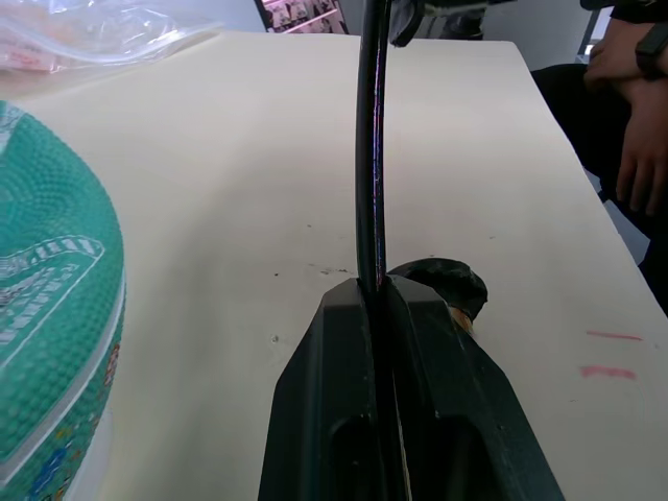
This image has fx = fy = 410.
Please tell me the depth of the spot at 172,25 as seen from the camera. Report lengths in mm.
494 mm

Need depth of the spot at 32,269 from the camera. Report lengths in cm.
9.4 cm

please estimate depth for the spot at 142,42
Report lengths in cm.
45.2 cm

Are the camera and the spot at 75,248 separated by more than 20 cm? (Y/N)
N

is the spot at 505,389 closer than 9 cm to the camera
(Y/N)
Y

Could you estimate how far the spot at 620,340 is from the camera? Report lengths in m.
0.178 m

